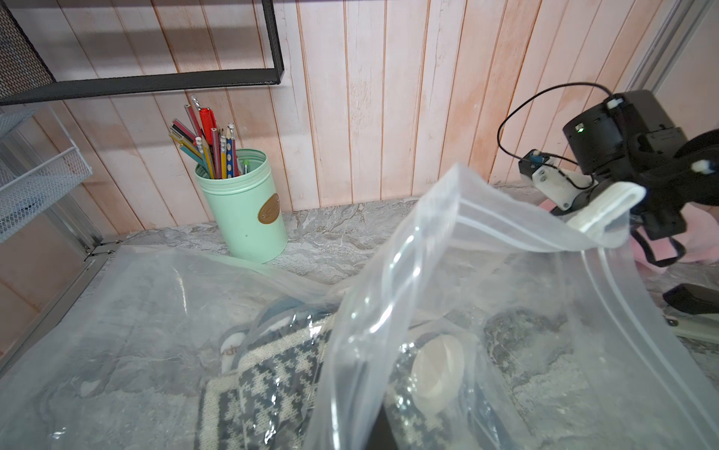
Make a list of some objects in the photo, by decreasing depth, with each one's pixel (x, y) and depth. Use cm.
- mint green pencil cup: [245, 208], 36.5 cm
- red pen: [207, 119], 30.2 cm

